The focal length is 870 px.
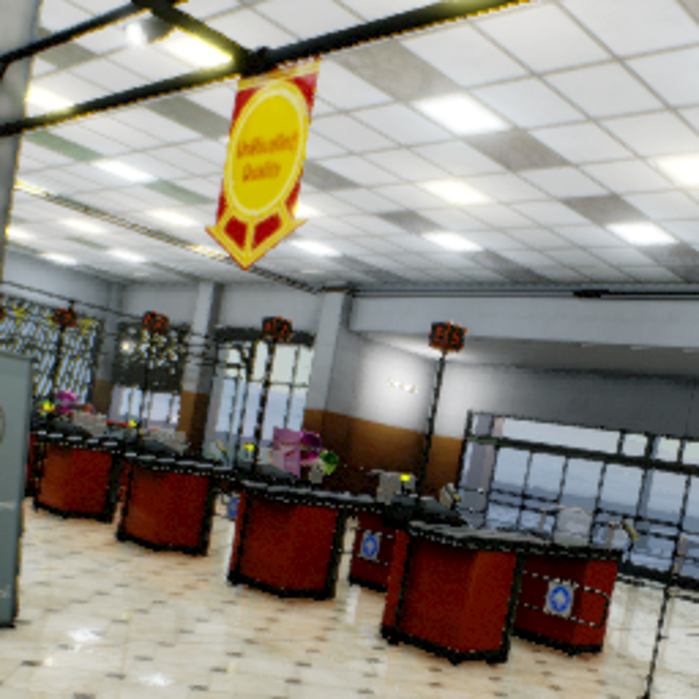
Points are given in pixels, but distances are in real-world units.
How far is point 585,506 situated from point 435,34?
172 feet

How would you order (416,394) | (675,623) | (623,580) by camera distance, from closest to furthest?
(675,623)
(623,580)
(416,394)

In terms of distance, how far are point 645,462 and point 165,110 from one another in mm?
10434

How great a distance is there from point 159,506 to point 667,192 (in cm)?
661

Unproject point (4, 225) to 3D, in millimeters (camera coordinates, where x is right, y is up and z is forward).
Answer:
(-2130, 705, 6546)

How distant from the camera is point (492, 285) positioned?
16.7 meters

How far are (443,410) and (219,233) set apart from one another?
17473 mm

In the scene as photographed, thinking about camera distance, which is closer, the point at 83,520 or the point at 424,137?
the point at 424,137

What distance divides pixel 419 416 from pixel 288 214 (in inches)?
705

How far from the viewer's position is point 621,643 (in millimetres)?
8252

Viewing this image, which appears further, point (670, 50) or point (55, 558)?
point (55, 558)

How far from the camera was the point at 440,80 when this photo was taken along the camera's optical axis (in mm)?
8860

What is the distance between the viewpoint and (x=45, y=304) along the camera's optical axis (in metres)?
26.7

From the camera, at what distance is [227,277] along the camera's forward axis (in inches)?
889

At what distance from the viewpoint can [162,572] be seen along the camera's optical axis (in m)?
8.64

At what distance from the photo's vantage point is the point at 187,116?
38.6 ft

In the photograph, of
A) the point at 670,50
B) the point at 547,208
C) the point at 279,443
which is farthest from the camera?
the point at 279,443

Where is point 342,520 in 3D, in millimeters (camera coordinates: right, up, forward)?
(-46, -1638, 8367)

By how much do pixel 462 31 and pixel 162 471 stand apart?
5.28 meters

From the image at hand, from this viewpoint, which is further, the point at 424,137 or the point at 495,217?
the point at 495,217

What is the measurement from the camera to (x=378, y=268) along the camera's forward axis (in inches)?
698

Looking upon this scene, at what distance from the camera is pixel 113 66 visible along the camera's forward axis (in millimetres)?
10823

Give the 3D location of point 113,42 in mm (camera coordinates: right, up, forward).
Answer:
(-2158, 2872, 10143)
